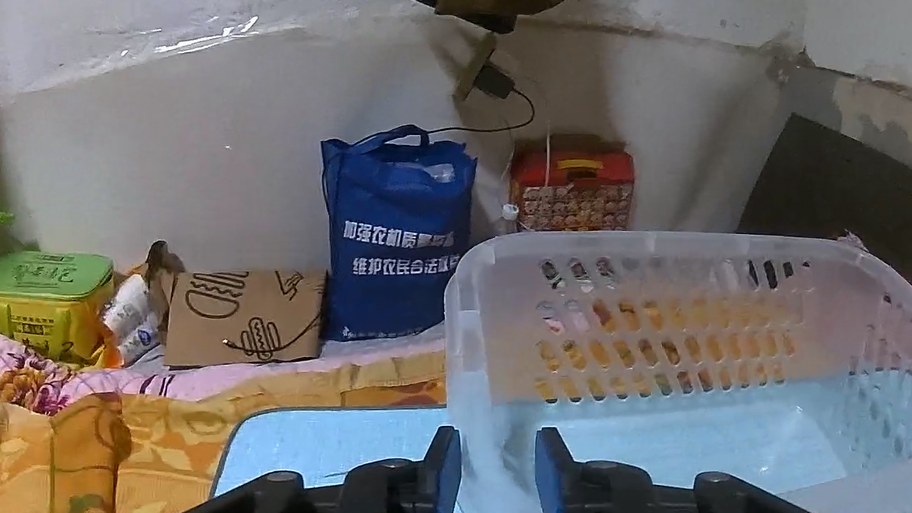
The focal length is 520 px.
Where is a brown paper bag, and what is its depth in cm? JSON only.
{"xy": [223, 317], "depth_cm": 88.7}
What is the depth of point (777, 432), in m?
0.316
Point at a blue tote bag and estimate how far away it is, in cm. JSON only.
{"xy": [397, 201], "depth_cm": 83.1}
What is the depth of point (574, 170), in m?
1.028
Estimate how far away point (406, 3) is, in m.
0.773
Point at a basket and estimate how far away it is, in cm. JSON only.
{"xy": [787, 365], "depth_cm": 32.5}
